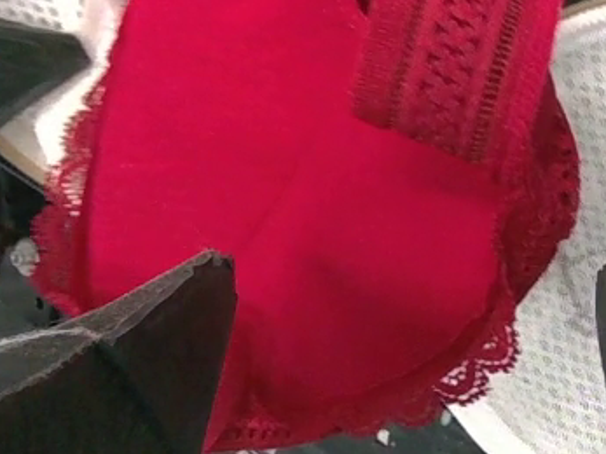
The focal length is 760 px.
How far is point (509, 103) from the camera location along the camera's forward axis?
139 millimetres

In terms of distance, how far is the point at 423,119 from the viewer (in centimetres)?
14.1

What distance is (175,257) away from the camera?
195 mm

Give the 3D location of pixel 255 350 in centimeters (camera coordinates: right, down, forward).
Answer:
(-1.0, 2.8, 18.0)

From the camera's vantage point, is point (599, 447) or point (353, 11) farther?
point (599, 447)

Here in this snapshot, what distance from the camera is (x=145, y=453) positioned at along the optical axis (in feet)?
0.37

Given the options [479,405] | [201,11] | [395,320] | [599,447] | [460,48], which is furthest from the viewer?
[479,405]

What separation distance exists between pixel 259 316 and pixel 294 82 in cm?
5.4

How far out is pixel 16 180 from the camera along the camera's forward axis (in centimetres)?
41.6

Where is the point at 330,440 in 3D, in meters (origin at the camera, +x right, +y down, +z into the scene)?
(0.012, 0.084, 0.307)

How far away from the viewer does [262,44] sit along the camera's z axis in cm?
17.8

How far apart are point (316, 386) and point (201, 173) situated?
0.06m

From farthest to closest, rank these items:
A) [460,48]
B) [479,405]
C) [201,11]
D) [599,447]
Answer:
[479,405], [599,447], [201,11], [460,48]

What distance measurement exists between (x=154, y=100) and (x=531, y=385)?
0.471 ft

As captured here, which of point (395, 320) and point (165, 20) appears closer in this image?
point (395, 320)

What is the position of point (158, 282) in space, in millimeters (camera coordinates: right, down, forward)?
(-23, 9, 132)

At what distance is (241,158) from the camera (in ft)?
0.60

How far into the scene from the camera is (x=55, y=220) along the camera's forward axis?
217 millimetres

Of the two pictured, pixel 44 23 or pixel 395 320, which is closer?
pixel 395 320

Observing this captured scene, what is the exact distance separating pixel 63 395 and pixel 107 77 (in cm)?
12.7

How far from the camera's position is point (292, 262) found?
0.17 m
